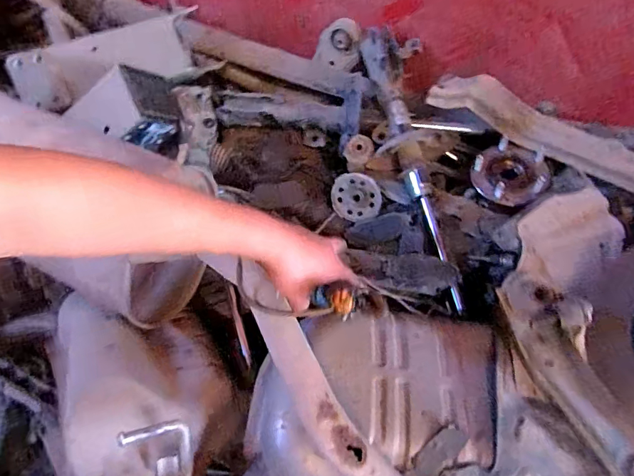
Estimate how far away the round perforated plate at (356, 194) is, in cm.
86.4
